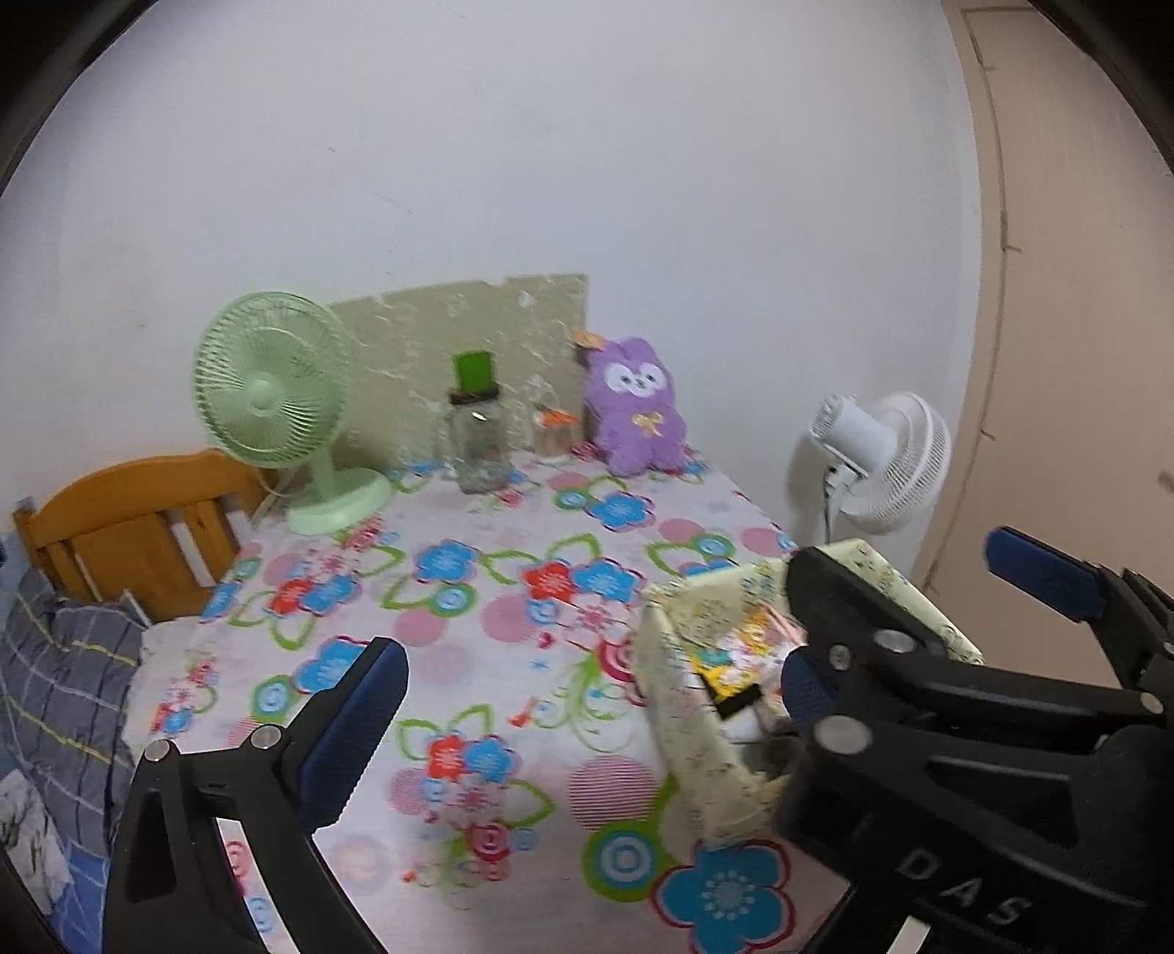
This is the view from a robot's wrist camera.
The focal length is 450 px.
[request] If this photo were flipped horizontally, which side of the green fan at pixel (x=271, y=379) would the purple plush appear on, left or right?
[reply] left
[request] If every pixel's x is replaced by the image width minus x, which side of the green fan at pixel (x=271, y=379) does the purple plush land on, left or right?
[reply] left
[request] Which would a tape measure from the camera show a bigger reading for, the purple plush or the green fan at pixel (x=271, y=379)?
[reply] the purple plush
